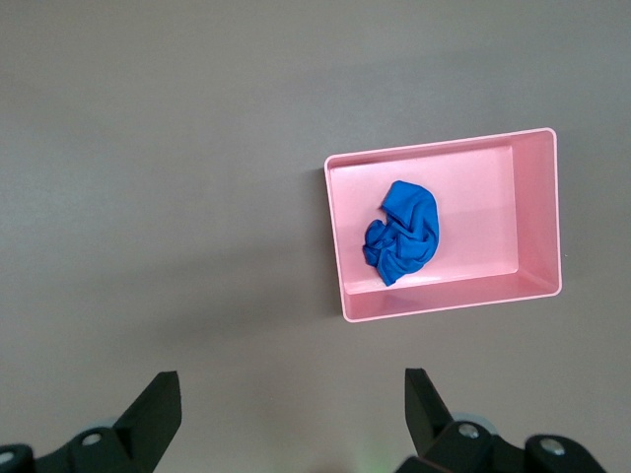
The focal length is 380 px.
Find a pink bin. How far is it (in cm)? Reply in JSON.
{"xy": [491, 184], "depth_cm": 62.3}
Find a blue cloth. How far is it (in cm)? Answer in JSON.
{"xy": [399, 246], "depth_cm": 59.9}
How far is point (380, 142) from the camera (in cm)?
61.0
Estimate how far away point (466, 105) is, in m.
0.601
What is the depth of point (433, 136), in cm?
60.8
